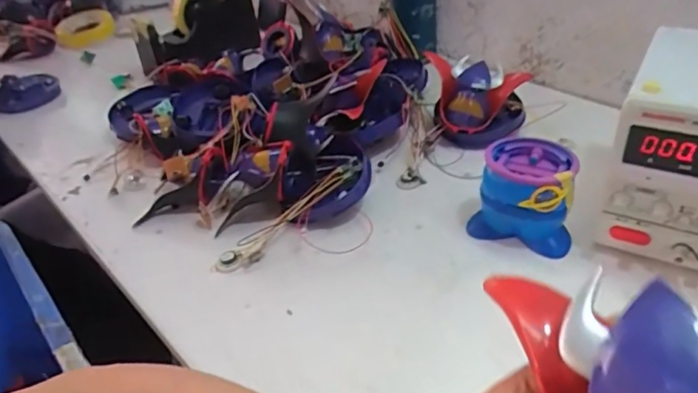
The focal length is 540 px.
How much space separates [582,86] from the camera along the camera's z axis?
2.400 ft

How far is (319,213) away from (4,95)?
0.607 m

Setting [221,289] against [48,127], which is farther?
[48,127]

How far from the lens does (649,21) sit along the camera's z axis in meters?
0.624

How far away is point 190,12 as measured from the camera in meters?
0.903

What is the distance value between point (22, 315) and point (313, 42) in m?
0.488

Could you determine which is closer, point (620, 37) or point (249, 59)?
point (620, 37)

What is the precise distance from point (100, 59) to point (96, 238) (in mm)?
479

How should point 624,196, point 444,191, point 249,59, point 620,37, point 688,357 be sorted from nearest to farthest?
1. point 688,357
2. point 624,196
3. point 444,191
4. point 620,37
5. point 249,59

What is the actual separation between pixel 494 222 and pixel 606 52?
33.8 cm

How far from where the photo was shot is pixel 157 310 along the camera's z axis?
0.490 metres

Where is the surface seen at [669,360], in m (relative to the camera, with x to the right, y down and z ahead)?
(0.099, 0.051, 0.168)

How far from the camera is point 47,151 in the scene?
730 mm

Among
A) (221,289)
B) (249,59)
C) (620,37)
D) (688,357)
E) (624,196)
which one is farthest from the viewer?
(249,59)

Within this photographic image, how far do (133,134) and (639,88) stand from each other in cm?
56.4

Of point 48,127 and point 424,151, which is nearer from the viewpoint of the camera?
point 424,151

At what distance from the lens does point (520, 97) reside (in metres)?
0.650

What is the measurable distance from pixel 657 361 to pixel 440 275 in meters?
0.323

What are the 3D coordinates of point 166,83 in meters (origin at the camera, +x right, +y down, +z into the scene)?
(-0.257, -0.159, 0.766)

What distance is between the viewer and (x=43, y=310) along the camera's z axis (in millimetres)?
535

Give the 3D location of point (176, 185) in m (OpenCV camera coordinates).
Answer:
(-0.185, -0.012, 0.583)

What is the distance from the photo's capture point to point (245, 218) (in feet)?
1.880

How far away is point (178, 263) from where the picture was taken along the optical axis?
53.2cm
